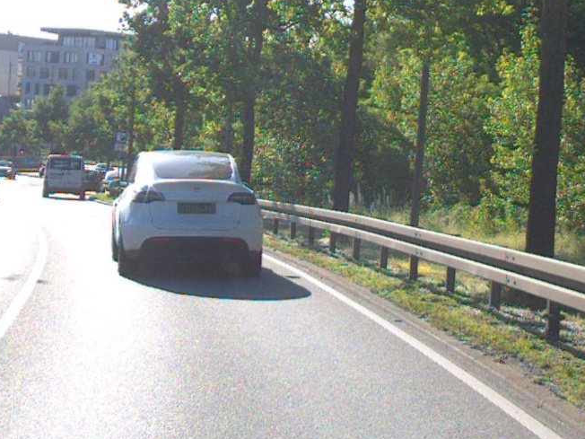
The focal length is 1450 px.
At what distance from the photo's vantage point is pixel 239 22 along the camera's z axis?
3754cm

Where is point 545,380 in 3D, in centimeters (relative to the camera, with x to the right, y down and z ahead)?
(170, 103, 978)

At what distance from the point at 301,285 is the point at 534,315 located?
4772 mm

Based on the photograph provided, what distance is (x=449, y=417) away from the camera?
8717mm

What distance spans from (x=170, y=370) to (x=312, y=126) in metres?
45.4

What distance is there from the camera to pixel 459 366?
35.7 feet

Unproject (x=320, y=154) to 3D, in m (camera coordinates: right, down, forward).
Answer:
(1.05, -2.31, 54.10)

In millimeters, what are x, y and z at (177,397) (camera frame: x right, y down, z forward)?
(-740, 1091, 9408)

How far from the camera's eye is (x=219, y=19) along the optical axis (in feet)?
132

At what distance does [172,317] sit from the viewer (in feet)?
46.1

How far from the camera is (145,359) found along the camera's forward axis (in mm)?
11092

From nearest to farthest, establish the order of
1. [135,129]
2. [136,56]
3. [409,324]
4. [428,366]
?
[428,366]
[409,324]
[136,56]
[135,129]

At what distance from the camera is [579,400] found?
8.99 meters

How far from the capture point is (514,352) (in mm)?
11115

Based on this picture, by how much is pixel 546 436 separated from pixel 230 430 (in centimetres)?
179

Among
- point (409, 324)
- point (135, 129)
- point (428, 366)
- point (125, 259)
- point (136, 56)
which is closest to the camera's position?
point (428, 366)

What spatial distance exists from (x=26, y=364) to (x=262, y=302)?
532cm

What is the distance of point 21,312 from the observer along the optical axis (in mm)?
14276

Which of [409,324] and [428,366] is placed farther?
[409,324]

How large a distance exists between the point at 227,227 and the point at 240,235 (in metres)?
0.21

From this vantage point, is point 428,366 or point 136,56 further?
point 136,56

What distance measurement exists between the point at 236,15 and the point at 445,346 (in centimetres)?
2554
